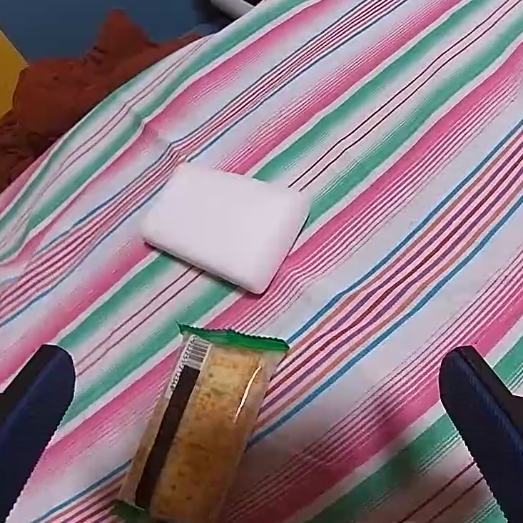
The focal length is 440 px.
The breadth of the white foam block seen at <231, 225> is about 2 inches.
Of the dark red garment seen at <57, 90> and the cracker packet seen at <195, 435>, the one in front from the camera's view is the cracker packet.
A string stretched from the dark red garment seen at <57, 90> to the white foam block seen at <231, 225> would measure 11 inches.
